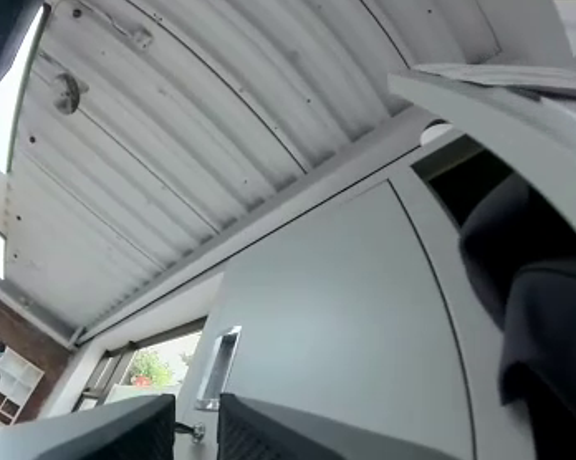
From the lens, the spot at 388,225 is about 272 millimeters away.
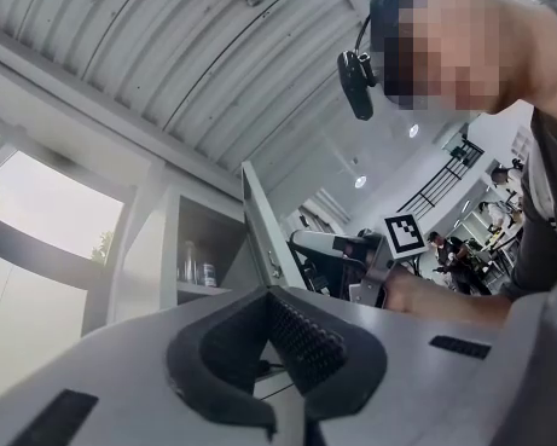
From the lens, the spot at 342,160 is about 1688 millimeters away.
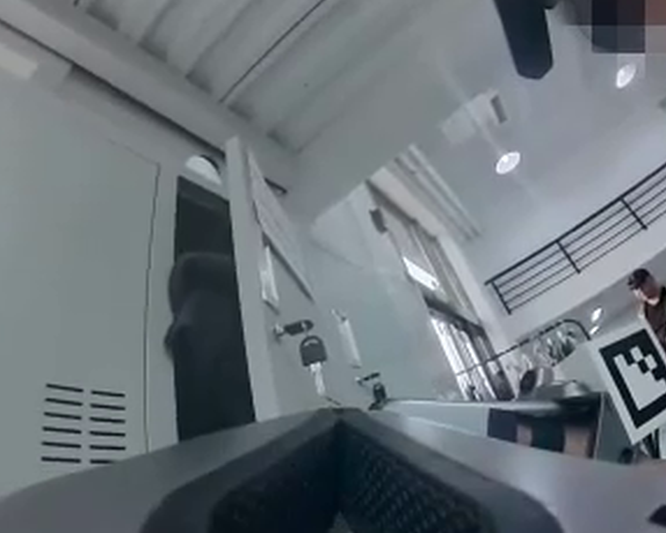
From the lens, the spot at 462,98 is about 1429 millimeters away.
